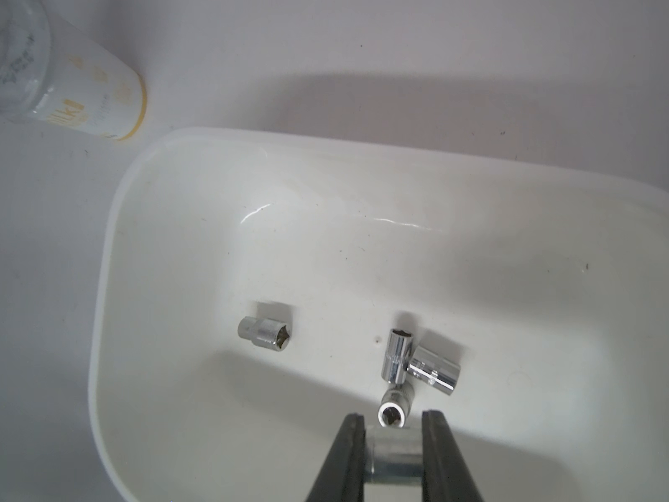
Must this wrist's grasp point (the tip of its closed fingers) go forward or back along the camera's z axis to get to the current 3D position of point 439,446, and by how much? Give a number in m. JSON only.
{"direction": "back", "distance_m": 0.023}

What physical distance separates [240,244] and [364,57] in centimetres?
13.3

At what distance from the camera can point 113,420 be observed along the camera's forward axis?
14.8cm

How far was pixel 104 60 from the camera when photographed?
206 mm

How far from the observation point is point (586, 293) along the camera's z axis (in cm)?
12.3

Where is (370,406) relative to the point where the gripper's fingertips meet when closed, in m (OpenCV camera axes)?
(0.006, 0.032, 0.070)

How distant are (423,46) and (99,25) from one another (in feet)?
0.844

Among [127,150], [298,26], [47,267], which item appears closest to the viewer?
[298,26]

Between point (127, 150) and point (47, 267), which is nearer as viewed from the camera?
point (127, 150)

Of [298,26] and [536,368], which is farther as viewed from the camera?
[298,26]

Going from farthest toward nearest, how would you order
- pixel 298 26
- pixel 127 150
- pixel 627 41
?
pixel 127 150 → pixel 298 26 → pixel 627 41

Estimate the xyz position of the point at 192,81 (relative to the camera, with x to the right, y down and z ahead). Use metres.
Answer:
(-0.096, -0.109, 0.211)

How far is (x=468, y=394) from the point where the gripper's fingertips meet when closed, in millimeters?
78

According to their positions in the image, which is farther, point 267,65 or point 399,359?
point 267,65

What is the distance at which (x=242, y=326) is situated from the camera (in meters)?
0.180

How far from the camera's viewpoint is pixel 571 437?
0.406ft

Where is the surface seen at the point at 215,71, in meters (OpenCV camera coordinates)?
(-0.079, -0.113, 0.204)

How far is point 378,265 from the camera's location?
161 mm

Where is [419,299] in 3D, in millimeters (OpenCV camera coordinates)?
(49, 25, 152)

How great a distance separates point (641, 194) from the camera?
73mm

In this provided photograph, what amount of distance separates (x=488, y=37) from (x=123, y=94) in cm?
23.7

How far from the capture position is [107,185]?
0.793ft

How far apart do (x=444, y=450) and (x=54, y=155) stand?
0.349 metres

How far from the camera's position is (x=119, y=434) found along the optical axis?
148 millimetres

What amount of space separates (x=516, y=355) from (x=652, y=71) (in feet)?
0.469

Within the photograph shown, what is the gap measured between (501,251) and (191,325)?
0.605 feet

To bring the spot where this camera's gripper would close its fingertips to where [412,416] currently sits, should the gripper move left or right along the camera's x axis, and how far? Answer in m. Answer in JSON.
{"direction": "right", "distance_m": 0.029}
